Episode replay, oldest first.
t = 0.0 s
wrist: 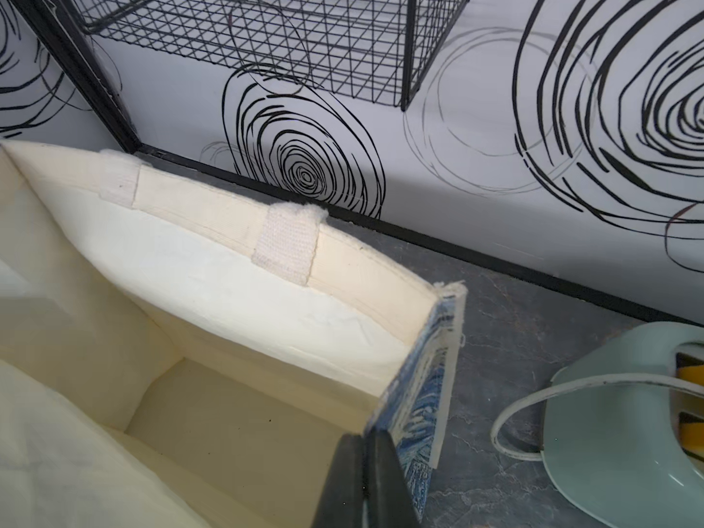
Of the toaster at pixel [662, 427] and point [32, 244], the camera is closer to the toaster at pixel [662, 427].
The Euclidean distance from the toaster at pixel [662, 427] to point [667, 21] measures 0.278 m.
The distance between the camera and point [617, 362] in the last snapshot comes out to 0.247 m.
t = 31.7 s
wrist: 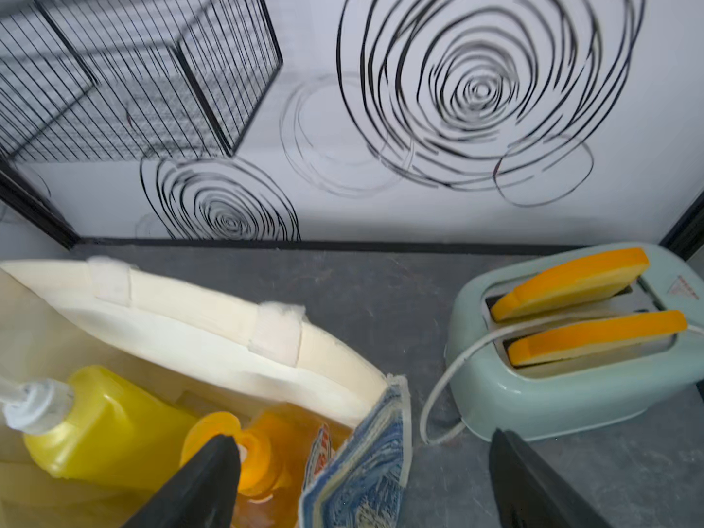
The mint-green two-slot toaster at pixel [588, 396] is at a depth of 0.260 m.
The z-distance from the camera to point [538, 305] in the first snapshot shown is 0.434 m.
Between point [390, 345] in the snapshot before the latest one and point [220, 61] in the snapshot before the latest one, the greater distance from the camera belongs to point [220, 61] in the snapshot before the latest one.
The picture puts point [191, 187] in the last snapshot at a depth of 0.624 m.
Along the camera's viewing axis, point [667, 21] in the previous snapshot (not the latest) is 0.241 m out.
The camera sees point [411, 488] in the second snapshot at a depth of 0.377 m.
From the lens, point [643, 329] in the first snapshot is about 0.250 m away.
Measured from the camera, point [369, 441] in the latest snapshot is 0.182 m away.
